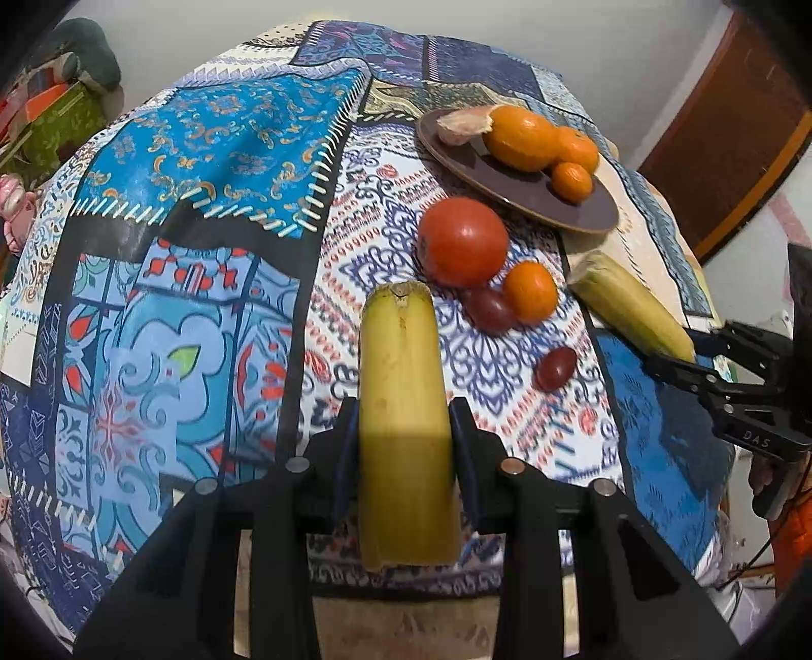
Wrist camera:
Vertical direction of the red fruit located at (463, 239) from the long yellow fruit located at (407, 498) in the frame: up
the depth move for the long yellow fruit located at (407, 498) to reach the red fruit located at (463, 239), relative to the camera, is farther
